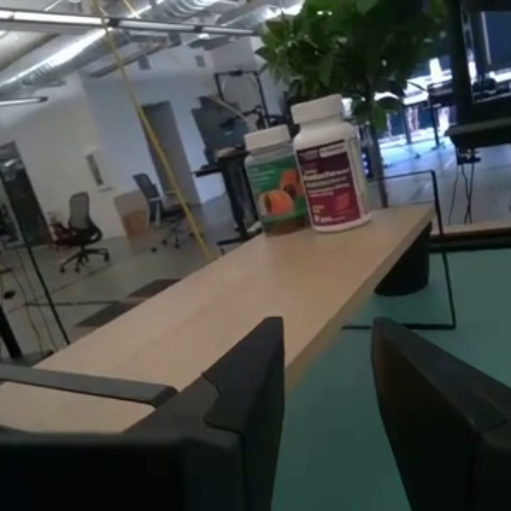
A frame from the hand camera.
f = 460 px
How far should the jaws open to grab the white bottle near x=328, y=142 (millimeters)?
60
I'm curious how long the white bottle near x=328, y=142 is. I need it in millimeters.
127
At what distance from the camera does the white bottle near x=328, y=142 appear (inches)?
17.1
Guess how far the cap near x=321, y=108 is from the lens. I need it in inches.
17.3
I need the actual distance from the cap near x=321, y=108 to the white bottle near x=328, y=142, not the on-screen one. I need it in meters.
0.034
